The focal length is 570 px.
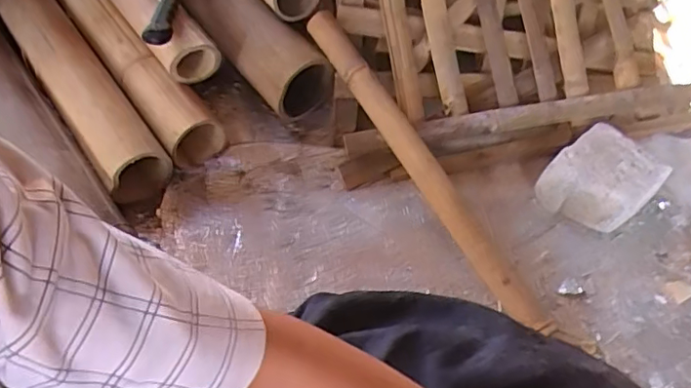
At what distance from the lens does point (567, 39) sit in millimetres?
814

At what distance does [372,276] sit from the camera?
27.24 inches

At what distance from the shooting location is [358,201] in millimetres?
753

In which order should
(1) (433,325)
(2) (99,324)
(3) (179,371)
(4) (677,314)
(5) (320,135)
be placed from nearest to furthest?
(2) (99,324) → (3) (179,371) → (1) (433,325) → (4) (677,314) → (5) (320,135)

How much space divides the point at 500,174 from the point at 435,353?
15.33 inches

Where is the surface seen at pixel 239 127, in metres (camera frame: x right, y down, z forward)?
(-0.150, -0.095, 0.807)

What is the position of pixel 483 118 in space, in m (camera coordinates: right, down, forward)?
(0.189, -0.103, 0.762)

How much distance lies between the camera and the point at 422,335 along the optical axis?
1.600 feet

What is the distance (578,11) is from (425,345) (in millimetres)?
664

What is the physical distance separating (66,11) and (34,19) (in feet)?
0.182

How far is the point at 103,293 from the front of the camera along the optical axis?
258mm

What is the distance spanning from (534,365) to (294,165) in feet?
1.415

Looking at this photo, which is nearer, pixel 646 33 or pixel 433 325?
pixel 433 325

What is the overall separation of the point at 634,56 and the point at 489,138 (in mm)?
259

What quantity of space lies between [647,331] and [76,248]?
65.9cm

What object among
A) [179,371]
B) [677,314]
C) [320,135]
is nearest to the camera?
[179,371]

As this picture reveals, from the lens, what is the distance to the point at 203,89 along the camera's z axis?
0.840 meters

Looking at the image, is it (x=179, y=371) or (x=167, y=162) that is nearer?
(x=179, y=371)

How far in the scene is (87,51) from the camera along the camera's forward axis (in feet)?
2.490

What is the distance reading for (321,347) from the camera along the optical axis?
34.7cm

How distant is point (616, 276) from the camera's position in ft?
2.364

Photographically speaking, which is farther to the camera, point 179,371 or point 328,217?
point 328,217

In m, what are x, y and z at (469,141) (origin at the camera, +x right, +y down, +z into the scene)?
(0.180, -0.075, 0.807)
